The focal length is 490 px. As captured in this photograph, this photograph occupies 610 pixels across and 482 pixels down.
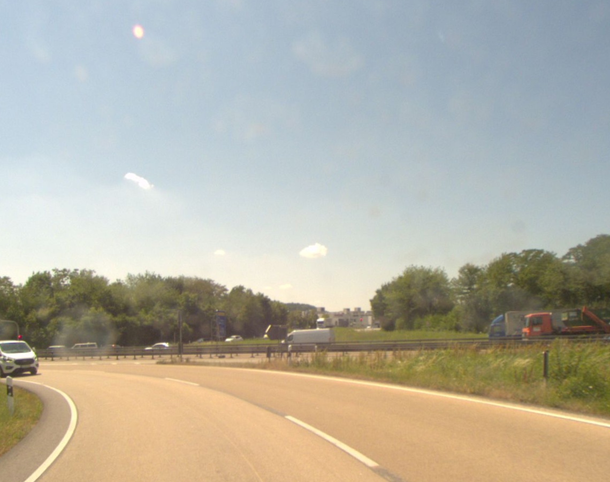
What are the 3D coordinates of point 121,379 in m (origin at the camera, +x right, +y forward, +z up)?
(-8.29, 20.43, -6.12)

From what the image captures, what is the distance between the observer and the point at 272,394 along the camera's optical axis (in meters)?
13.4

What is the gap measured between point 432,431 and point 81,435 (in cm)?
660

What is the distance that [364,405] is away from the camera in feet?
34.9

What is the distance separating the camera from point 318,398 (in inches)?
474

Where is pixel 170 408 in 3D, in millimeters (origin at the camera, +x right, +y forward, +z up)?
(-3436, 11520, -4212)

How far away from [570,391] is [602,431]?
2.09 meters

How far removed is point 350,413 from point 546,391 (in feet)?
13.3

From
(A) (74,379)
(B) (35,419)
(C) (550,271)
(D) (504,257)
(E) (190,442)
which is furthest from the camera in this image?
(D) (504,257)

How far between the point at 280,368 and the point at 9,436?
12656 mm

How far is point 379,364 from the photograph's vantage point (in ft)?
66.3

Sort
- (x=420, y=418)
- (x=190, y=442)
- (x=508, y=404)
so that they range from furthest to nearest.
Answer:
(x=508, y=404) > (x=420, y=418) > (x=190, y=442)

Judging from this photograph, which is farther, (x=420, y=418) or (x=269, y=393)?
(x=269, y=393)

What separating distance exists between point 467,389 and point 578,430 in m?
4.72

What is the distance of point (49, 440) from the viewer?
8.43 meters

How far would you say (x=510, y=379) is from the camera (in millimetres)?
11752

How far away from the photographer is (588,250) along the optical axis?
7840 centimetres

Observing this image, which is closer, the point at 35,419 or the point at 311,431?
the point at 311,431

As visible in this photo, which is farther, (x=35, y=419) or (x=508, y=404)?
(x=35, y=419)

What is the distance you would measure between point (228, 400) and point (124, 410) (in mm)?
2690

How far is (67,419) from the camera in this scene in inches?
427

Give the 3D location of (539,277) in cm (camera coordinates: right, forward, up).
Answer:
(3570, 7873, -637)

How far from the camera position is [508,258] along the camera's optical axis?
8360 cm
